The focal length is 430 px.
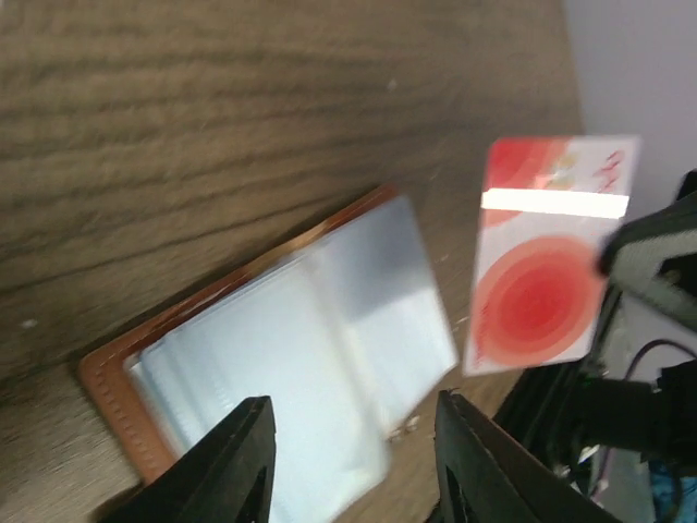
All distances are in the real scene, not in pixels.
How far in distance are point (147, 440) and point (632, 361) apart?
0.750 m

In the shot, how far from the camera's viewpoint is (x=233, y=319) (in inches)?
5.42

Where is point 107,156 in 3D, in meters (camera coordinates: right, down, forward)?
(-0.071, -0.031, 0.122)

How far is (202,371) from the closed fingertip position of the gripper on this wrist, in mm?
57

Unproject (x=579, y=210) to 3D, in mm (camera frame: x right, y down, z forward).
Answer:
(76, -18, 142)

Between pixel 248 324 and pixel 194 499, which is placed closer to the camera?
pixel 194 499

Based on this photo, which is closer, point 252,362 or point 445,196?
point 252,362

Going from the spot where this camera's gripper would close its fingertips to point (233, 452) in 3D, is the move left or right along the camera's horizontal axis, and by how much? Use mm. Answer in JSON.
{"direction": "left", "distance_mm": 20}

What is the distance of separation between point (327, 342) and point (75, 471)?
0.088 metres

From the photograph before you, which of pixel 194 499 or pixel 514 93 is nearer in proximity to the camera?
pixel 194 499

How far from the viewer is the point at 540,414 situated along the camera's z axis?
34.8 cm

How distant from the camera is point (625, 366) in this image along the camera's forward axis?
640 mm

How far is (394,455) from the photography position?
0.210 meters

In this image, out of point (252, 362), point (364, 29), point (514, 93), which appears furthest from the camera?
point (514, 93)

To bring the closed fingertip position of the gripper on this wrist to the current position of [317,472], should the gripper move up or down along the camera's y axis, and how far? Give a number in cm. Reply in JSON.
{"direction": "down", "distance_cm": 4.2}

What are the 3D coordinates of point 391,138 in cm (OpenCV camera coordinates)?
(2.1, -6.8, 22.9)

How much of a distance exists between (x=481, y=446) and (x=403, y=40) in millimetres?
239

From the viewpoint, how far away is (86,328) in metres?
0.114

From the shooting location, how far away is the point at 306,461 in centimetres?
15.3

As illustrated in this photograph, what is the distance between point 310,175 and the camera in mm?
182

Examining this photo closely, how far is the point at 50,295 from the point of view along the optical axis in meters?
0.109

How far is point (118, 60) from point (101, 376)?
0.092m

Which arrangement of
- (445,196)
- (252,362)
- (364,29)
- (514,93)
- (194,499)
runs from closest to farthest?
(194,499), (252,362), (364,29), (445,196), (514,93)

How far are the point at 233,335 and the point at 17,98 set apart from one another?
0.280ft

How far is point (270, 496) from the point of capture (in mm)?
91

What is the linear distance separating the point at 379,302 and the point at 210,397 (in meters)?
0.087

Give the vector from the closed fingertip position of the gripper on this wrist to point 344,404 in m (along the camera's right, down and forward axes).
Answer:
(-0.004, 0.021, 0.075)
